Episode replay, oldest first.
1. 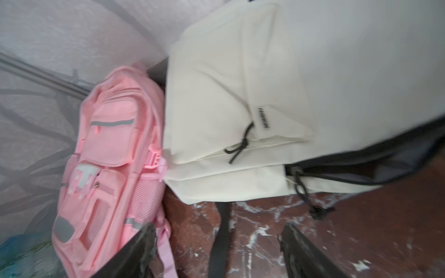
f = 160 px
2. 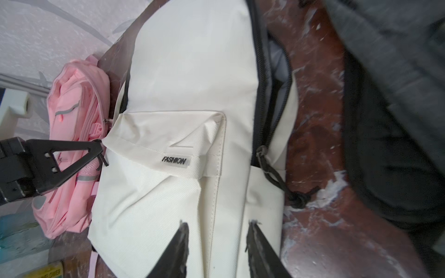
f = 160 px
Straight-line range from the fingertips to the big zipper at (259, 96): 0.118 m.
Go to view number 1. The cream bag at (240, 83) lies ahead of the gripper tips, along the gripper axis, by 0.201 m.
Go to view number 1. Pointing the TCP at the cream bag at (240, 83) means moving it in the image up.
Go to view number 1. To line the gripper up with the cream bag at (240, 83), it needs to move 0.035 m to the right.
